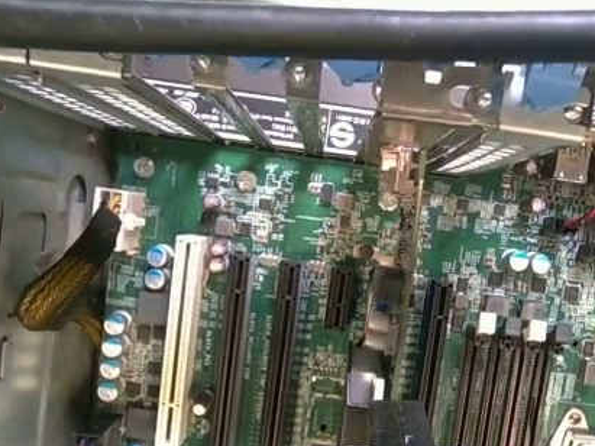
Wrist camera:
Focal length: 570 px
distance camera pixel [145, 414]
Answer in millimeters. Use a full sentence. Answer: Measured from the camera, pixel [145, 414] is 235 mm away.
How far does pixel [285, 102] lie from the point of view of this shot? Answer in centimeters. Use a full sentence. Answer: Pixel [285, 102] sits 13.5 cm from the camera.
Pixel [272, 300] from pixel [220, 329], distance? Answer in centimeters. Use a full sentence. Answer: distance from pixel [272, 300] to pixel [220, 329] is roughly 2.5 cm
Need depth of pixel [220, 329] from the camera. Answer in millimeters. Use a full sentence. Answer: The z-distance from the camera to pixel [220, 329] is 238 mm.
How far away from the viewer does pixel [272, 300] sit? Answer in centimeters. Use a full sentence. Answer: Measured from the camera, pixel [272, 300] is 23.8 cm away.
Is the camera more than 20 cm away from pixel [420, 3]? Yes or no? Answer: No
